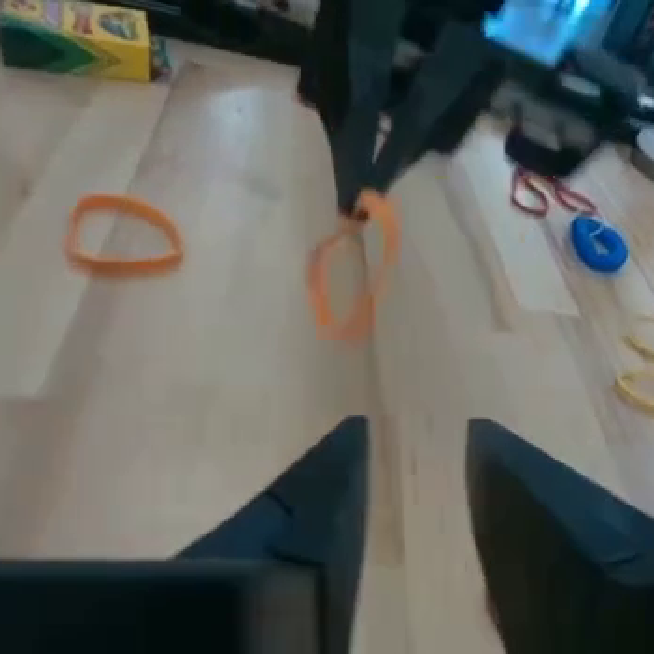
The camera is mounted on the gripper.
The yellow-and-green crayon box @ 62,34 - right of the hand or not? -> no
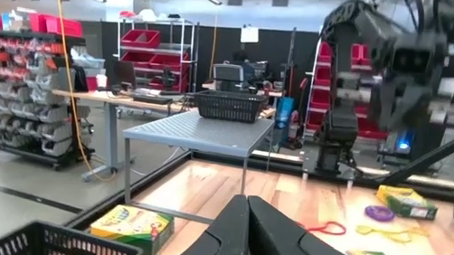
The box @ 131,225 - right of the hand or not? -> no
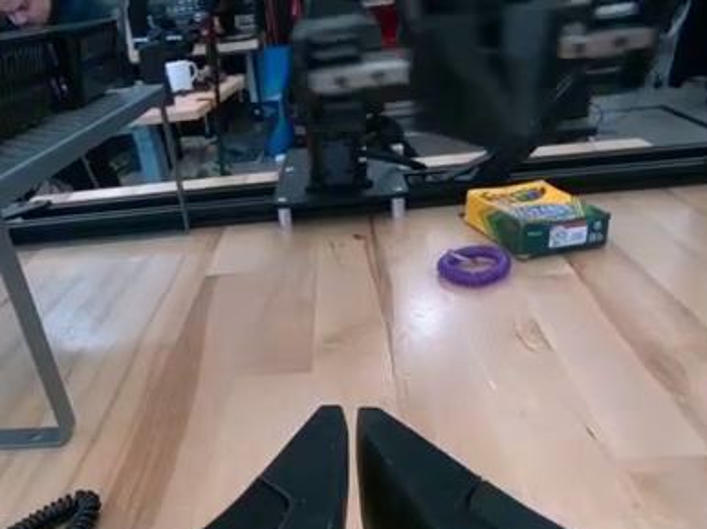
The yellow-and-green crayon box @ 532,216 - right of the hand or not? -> yes
